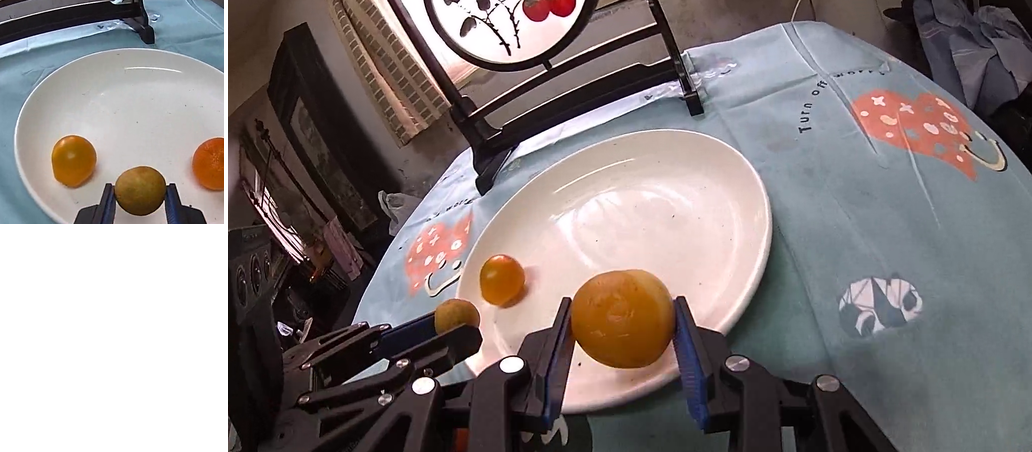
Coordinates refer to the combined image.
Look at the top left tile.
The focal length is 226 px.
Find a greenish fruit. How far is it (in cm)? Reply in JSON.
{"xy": [140, 190], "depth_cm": 10.7}
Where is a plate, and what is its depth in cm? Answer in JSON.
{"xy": [139, 82], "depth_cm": 28.6}
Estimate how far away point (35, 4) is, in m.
0.794
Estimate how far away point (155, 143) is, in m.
0.225
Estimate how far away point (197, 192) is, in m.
0.188
